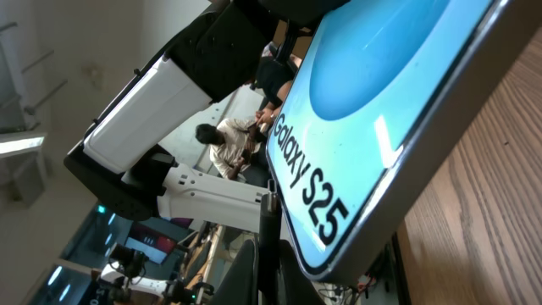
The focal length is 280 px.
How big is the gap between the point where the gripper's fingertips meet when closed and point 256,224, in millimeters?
279

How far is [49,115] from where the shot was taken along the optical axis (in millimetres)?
2859

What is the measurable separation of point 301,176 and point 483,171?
1.275 ft

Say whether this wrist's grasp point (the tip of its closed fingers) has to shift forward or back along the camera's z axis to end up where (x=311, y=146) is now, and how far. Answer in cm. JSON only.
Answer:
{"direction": "back", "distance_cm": 2.4}

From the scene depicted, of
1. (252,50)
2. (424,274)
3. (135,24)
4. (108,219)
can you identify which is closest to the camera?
(252,50)

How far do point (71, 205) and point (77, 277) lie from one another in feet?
2.633

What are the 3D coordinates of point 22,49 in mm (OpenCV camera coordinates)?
(-2112, -878, 2339)

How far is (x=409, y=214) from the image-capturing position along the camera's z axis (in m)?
0.427

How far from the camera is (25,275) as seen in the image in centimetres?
277.4

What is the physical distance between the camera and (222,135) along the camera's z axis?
245.0 centimetres

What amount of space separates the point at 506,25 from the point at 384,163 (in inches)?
0.90

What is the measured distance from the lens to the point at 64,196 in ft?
10.401

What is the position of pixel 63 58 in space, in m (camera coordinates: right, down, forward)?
(-1.958, -0.894, 2.593)

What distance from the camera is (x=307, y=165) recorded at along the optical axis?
6.8 centimetres

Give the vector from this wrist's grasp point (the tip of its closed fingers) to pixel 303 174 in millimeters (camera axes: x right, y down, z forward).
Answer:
(9, -29, -25)

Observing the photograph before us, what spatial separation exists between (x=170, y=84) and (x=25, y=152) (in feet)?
11.778

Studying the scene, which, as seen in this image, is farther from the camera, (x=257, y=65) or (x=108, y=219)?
(x=108, y=219)

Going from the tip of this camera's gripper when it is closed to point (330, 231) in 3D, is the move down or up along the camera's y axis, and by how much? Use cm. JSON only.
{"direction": "up", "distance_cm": 2.0}

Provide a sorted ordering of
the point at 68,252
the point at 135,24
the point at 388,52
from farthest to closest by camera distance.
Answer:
1. the point at 68,252
2. the point at 135,24
3. the point at 388,52

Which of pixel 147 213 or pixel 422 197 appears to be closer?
pixel 147 213

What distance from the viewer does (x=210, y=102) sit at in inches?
9.40

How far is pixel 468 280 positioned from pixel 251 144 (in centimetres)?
204.2

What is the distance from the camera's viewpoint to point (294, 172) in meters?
0.075

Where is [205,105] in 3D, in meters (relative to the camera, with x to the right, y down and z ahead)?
(-0.055, -0.040, 0.240)

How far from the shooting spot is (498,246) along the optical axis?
0.980 ft

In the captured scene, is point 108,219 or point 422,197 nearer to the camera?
point 422,197

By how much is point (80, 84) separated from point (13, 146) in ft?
2.711
